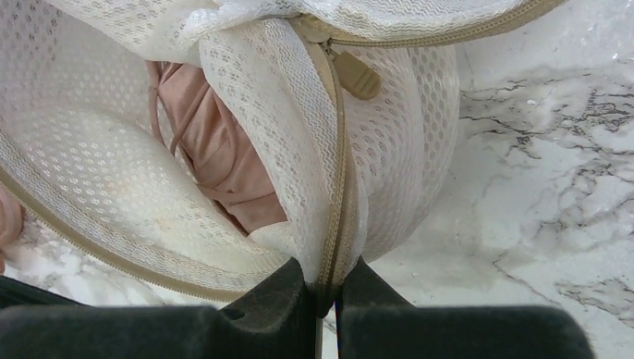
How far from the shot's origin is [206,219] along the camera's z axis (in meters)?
0.158

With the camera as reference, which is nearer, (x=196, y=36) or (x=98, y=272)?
(x=196, y=36)

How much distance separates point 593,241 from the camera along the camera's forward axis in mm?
180

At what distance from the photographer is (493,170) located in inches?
7.69

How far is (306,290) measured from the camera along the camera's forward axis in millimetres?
93

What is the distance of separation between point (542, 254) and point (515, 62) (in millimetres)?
96

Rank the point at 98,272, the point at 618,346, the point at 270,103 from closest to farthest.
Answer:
the point at 270,103 < the point at 618,346 < the point at 98,272

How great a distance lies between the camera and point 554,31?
0.560 ft

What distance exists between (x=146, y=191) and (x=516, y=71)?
0.170 metres

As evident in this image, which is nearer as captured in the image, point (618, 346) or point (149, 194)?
point (149, 194)

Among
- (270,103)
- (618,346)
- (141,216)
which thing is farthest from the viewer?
(618,346)

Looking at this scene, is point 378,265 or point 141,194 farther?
point 378,265

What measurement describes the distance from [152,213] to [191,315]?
136 mm

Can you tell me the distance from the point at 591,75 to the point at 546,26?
30 millimetres

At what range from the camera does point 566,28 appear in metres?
0.168

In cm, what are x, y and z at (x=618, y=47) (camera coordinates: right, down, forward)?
(12.9, -5.6, 16.1)

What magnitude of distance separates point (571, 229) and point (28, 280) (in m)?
0.498

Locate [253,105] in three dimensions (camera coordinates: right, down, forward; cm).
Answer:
(-1.7, -2.0, 11.0)

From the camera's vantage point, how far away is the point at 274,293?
0.087 m

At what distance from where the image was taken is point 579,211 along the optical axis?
7.10 inches

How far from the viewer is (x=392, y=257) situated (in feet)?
0.762

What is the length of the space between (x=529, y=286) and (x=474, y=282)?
2.7 centimetres

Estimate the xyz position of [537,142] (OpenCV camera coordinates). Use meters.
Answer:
(0.105, -0.017, 0.183)
